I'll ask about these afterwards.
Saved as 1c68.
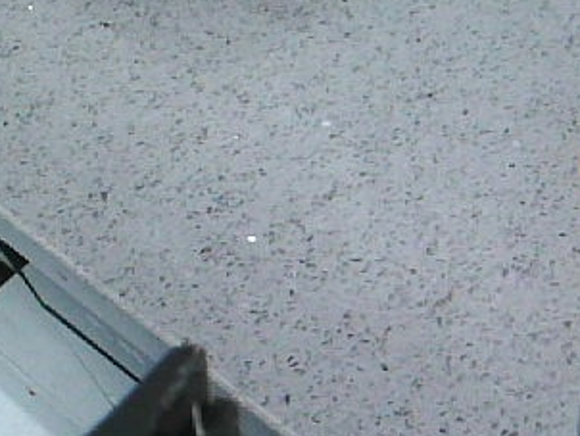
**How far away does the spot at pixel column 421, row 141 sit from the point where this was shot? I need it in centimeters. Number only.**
38.6

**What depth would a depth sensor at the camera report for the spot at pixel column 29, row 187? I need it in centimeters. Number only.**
40.1

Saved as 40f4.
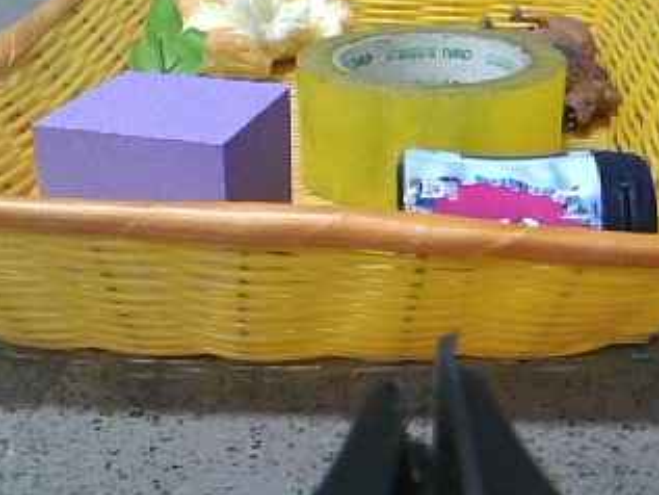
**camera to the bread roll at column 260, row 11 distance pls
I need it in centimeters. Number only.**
52.8

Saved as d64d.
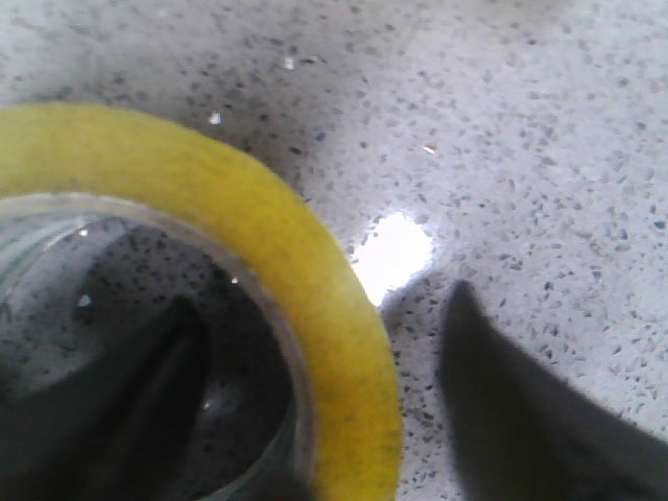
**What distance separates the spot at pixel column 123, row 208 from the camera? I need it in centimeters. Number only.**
8.6

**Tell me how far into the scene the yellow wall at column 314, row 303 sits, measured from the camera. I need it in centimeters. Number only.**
8.7

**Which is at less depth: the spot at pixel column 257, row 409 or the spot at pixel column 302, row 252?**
spot at pixel column 302, row 252

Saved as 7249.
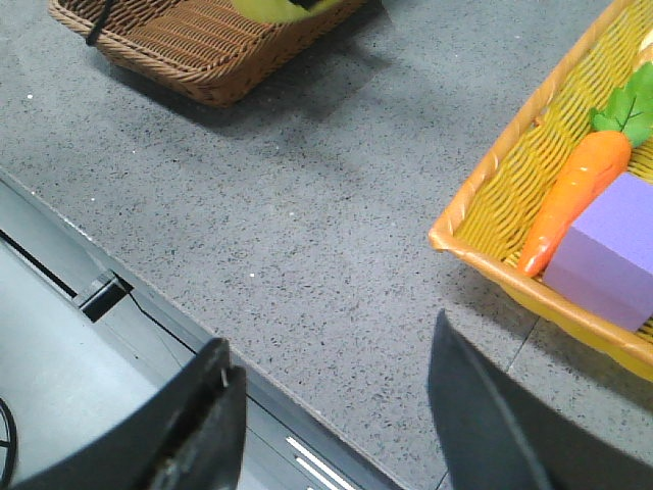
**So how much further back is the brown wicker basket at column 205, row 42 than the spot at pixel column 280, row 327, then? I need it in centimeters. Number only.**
20.0

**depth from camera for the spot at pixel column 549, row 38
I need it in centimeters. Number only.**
52.4

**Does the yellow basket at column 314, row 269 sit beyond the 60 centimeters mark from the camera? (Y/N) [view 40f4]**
N

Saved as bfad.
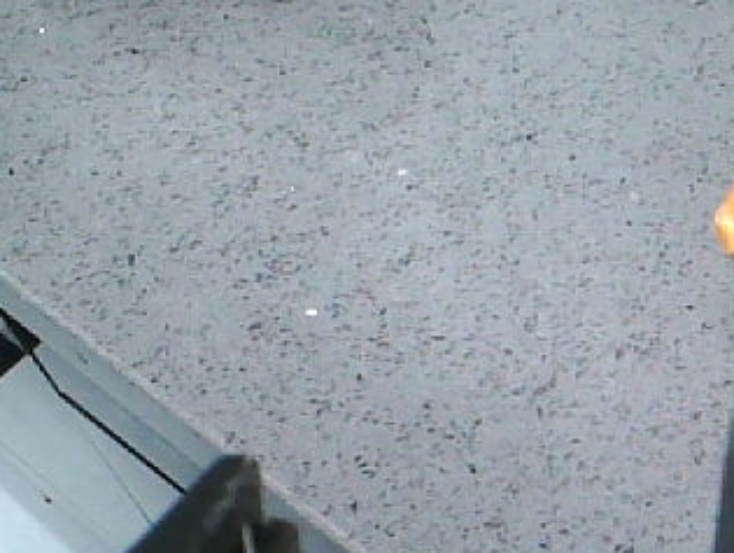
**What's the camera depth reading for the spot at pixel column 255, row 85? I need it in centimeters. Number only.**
43.1

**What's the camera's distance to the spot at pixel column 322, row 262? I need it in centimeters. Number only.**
37.9

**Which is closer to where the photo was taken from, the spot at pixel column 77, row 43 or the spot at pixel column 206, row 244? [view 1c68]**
spot at pixel column 206, row 244

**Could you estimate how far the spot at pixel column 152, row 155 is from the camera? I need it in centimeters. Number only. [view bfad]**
41.7

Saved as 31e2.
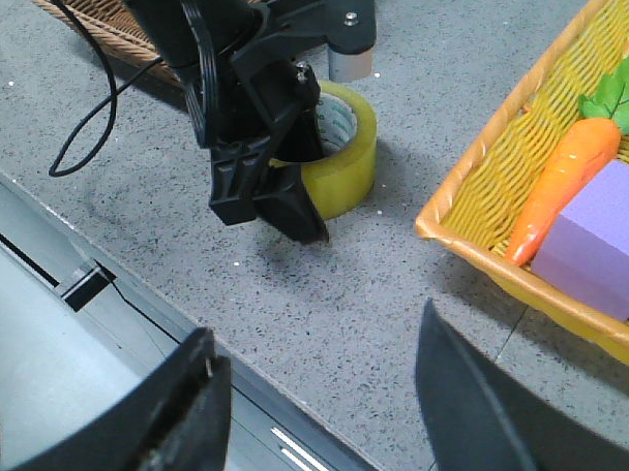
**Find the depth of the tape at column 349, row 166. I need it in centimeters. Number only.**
35.0

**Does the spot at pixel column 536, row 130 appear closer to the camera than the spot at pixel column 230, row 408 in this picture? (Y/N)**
N

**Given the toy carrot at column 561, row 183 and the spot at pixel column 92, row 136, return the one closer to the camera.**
toy carrot at column 561, row 183

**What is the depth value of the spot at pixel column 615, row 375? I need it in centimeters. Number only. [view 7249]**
30.3

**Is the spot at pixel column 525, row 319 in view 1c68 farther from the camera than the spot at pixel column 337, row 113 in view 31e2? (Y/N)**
N

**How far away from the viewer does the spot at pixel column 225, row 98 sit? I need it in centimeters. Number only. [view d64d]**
13.4

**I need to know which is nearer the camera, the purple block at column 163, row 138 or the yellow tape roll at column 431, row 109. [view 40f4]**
purple block

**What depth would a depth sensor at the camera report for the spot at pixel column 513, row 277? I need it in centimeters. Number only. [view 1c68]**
34.4

